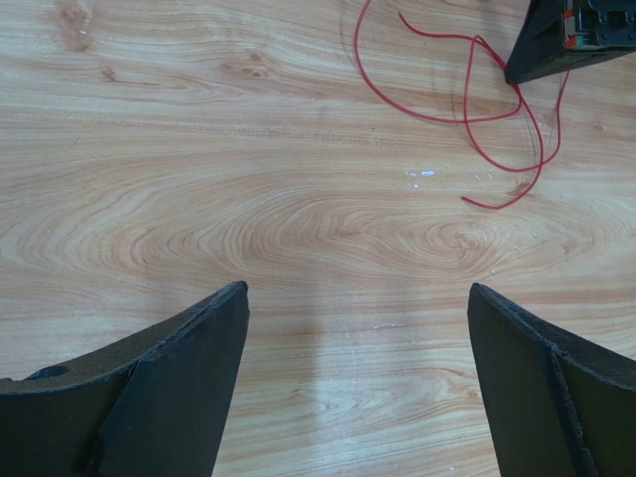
### Point (x=16, y=258) and point (x=594, y=454): which of them is farther from the lens? Return JSON.
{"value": "point (x=16, y=258)"}

### Let me know the depth of point (x=40, y=191). Measure in millimeters. Roughly is fine. Return JSON.
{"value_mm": 210}

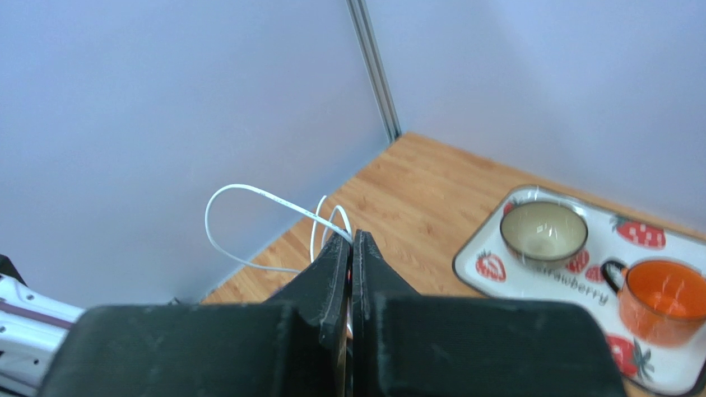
### Point (x=390, y=209) and point (x=627, y=215): which of them is farther from the lens? Return JSON.
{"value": "point (x=390, y=209)"}

### Let me know the depth of point (x=443, y=82). Measure in millimeters. Roughly is fine. Return JSON.
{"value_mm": 787}

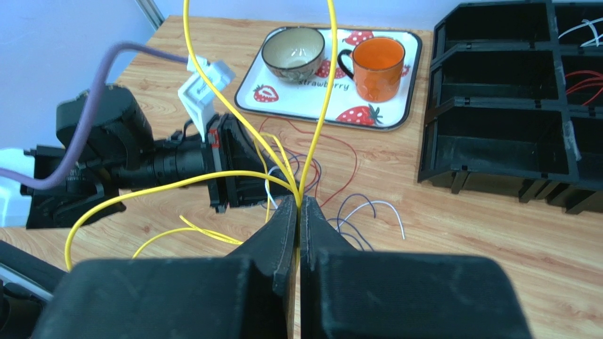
### Point (x=149, y=35) and point (x=522, y=81): which of them is farther from the lens? Return JSON.
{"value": "point (x=149, y=35)"}

### Let me know the depth of point (x=544, y=241). Measure in millimeters. Roughly is fine. Return JSON.
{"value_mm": 412}

